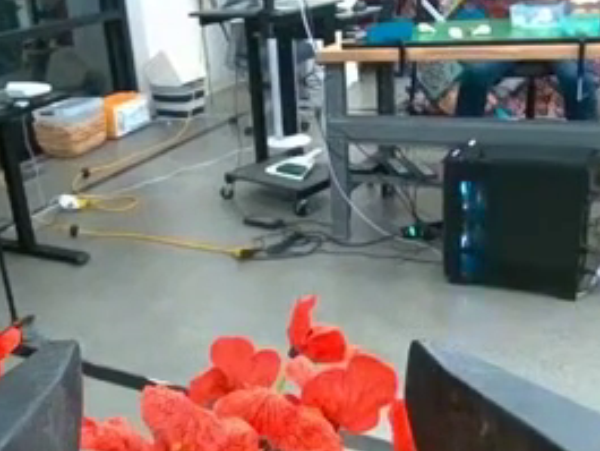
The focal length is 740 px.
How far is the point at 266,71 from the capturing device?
13.458 feet

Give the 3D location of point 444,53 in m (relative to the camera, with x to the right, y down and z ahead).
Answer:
(0.534, -0.652, 2.923)

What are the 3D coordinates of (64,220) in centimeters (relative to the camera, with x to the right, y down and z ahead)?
(-128.2, -2.5, 385.6)

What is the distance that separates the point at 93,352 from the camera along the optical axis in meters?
2.556

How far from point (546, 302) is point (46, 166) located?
3353 mm

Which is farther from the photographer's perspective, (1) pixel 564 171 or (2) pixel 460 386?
(1) pixel 564 171

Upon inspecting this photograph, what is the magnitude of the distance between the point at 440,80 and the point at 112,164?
2.223 m

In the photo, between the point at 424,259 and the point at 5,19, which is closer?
the point at 424,259

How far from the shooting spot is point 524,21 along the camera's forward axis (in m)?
3.080

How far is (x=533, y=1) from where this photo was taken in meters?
3.202

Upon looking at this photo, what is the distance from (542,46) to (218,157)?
2481 millimetres

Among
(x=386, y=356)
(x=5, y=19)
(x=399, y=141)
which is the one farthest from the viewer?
(x=5, y=19)

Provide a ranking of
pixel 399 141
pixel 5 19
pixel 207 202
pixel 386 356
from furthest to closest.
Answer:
pixel 5 19
pixel 207 202
pixel 399 141
pixel 386 356

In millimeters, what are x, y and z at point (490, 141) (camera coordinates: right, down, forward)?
(692, -310, 2883)

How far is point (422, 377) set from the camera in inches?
4.11

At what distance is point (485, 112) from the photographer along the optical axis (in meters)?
3.371

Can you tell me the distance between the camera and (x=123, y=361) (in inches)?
98.22

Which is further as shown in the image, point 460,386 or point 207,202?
point 207,202

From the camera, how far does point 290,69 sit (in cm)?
413.9

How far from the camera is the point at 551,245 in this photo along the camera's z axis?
2.764 m

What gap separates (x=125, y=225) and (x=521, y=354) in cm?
210.2

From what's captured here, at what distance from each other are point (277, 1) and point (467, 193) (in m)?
1.327

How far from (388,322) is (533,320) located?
1.574 feet
